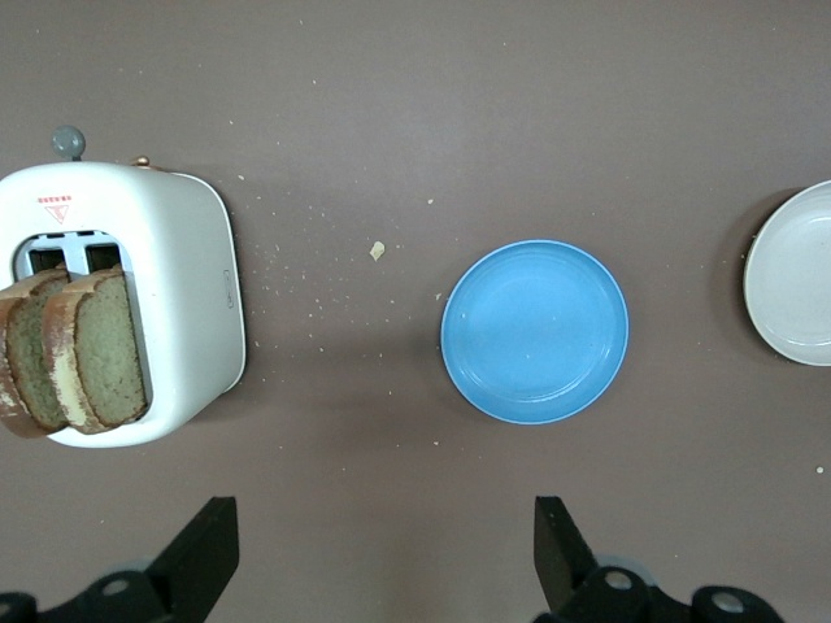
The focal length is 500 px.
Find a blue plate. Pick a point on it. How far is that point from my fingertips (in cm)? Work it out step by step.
Where the fingertips would meet: pixel (388, 507), depth: about 16.4 cm
Blue plate: pixel (535, 323), depth: about 54.6 cm
Ahead = object depth - fingertip depth = 54.6 - 16.4 = 38.2 cm
Right of the fingertips: about 13.6 cm
Down from the fingertips: about -5.5 cm
Straight-line distance = sqrt(ahead^2 + right^2 + down^2) = sqrt(38.2^2 + 13.6^2 + (-5.5)^2) = 40.9 cm
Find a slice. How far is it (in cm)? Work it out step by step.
Pixel: (91, 351)
Edge pixels: (78, 280), (105, 429)
Size in pixels = sqrt((105 - 78)^2 + (429 - 280)^2) = 151 px
True size: about 10.2 cm
Distance = focal length * true size / size in pixels = 500 * 10.2 / 151 = 33.8 cm
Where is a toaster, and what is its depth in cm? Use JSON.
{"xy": [87, 217], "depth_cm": 36.5}
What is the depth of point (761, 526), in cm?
60.1
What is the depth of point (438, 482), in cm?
58.2
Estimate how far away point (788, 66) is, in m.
0.510
